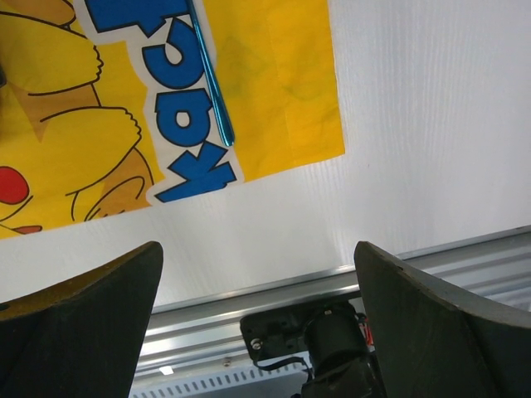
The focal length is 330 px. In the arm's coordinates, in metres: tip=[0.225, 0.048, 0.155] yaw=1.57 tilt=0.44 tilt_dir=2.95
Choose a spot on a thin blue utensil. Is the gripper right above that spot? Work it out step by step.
Thin blue utensil: pixel (226, 128)
Spot straight below the gripper: (244, 155)
Error right in the image ≈ -0.014 m
Error up in the image ≈ 0.023 m
Image right, in the arm's axes = (cos(yaw), sin(yaw)) = (cos(1.57), sin(1.57)) = (0.001, 1.000)
Image up, in the arm's axes = (-sin(yaw), cos(yaw)) = (-1.000, 0.001)
Move = error right × image right + error up × image up = -0.014 × (0.001, 1.000) + 0.023 × (-1.000, 0.001) = (-0.023, -0.014) m
Target = tip + move = (0.225, 0.048) + (-0.023, -0.014) = (0.202, 0.034) m
Distance to move = √((-0.023)² + (-0.014)²) = 0.027 m
Lined up (within 0.02 m)? 0.027 ≥ 0.02, so no
